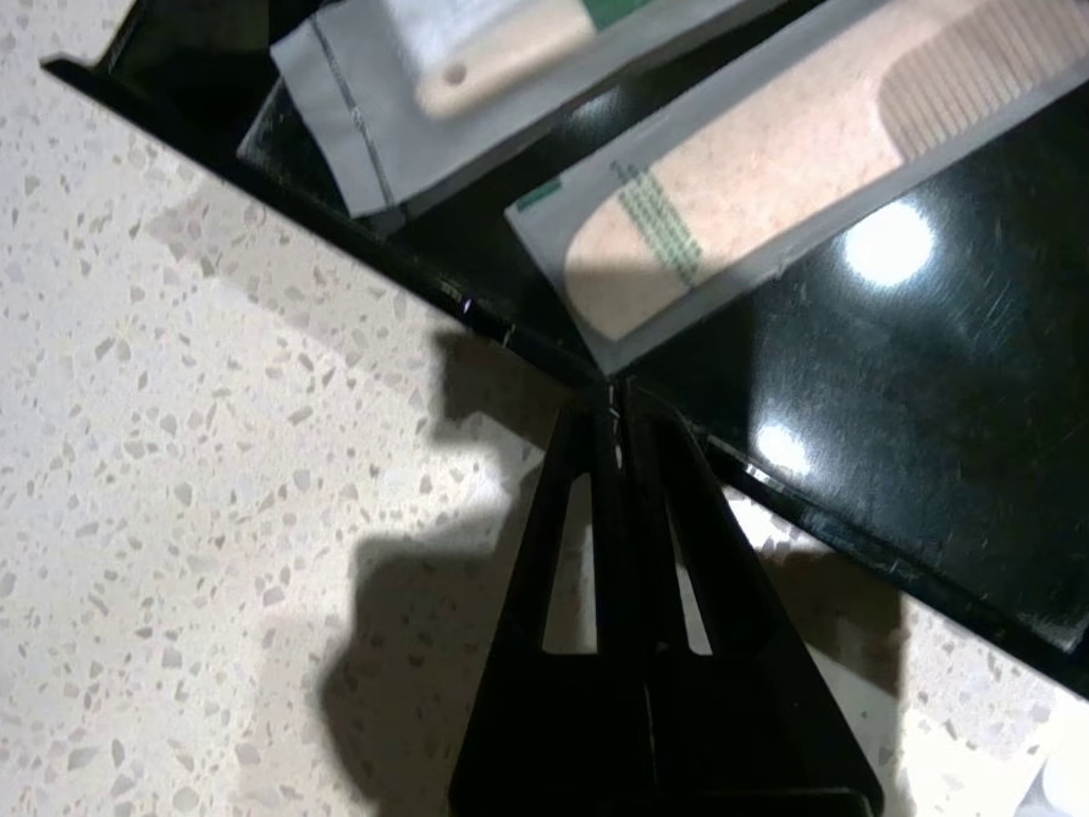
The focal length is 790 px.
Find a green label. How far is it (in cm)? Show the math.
Position in the image: (645, 202)
Endpoints: (620, 164), (694, 279)
Apparent size = √((694 − 620)² + (279 − 164)²) = 137 px
True size ≈ 2.7 cm
Depth = focal length × true size / apparent size = 790 × 2.7 / 137 = 15.6 cm
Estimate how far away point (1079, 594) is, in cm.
15.4
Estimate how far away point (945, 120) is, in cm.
14.4
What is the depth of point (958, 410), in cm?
15.7
